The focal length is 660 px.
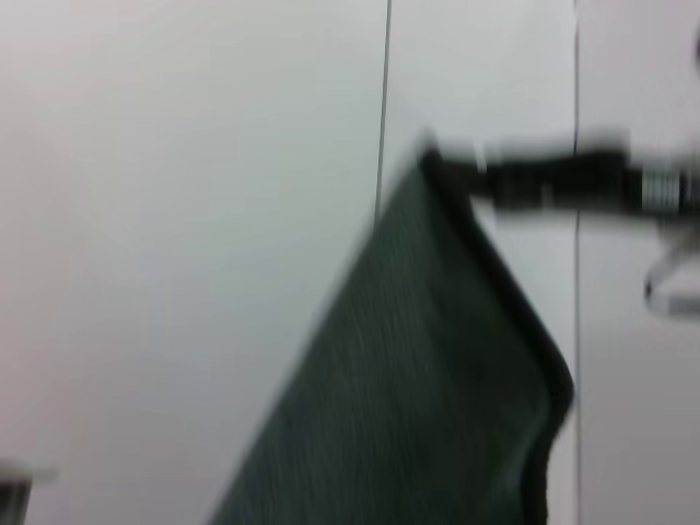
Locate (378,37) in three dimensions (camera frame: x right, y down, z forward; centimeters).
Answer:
(3.6, -22.8, 67.0)

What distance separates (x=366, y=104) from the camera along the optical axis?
651mm

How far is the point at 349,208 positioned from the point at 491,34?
0.310 m

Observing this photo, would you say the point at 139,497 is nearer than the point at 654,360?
Yes

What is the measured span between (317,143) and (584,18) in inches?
20.17

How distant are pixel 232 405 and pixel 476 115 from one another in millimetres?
423

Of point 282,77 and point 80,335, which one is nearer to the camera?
point 80,335

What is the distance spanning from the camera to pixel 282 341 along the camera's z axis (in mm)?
564

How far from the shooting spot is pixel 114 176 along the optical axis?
49.6cm

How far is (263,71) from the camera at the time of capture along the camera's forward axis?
584mm

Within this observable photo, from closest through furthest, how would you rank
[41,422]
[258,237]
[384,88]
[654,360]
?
[41,422] < [258,237] < [384,88] < [654,360]

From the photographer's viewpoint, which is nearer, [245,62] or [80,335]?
[80,335]

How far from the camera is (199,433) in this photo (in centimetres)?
51.1

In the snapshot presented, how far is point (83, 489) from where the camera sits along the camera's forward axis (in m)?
0.457

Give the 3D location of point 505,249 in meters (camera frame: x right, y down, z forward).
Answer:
(0.188, -0.018, 0.769)

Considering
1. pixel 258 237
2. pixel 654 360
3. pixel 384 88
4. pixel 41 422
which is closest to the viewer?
pixel 41 422

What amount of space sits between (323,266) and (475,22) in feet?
1.187

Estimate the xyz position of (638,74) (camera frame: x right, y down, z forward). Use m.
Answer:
(0.376, -0.243, 0.857)

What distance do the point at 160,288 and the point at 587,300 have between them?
1.887 ft

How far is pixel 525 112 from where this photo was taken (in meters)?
0.797

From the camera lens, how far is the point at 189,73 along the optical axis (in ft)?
1.777

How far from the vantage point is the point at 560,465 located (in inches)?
31.76

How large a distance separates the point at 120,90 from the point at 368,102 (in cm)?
24.2
